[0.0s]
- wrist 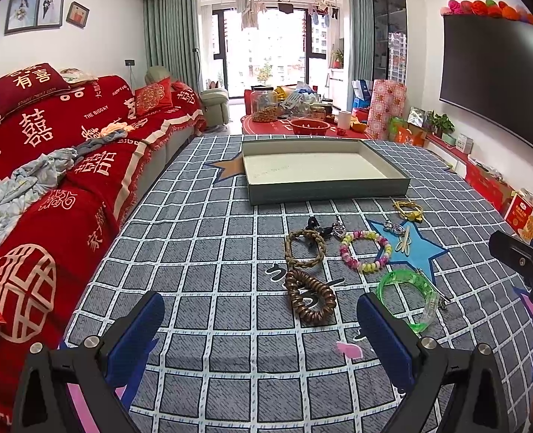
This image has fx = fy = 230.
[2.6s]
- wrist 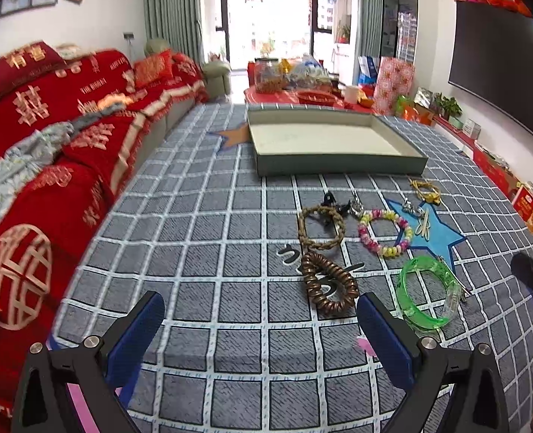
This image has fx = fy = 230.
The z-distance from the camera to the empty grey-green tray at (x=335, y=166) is 0.3 meters.
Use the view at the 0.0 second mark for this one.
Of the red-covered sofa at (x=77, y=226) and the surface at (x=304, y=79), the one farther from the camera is the surface at (x=304, y=79).
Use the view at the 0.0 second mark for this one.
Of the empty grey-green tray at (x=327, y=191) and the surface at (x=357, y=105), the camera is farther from the surface at (x=357, y=105).
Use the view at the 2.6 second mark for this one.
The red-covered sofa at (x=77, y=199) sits 0.6 meters from the camera.
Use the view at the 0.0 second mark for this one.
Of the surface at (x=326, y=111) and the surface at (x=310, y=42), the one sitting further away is the surface at (x=310, y=42).
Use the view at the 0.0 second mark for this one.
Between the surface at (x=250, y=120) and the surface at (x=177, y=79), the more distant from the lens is the surface at (x=177, y=79).
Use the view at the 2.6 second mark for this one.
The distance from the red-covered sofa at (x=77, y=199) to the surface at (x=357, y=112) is 0.9 meters.
